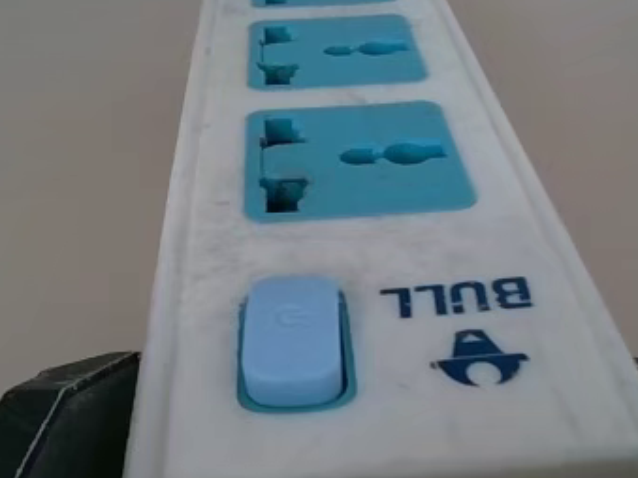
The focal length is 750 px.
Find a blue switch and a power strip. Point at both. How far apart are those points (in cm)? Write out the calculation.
Blue switch: at (292, 367), depth ≈ 7.5 cm
Power strip: at (398, 405), depth ≈ 7.5 cm
Difference in the image plane ≈ 1.1 cm
Depth difference = 7.5 − 7.5 = 0.0 cm
Distance = √(difference in the image plane² + depth difference²) = √(1.1² + 0.0²) = 1.1 cm
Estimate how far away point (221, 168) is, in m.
0.107
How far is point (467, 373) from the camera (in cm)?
7.7
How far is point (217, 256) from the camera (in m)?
0.092
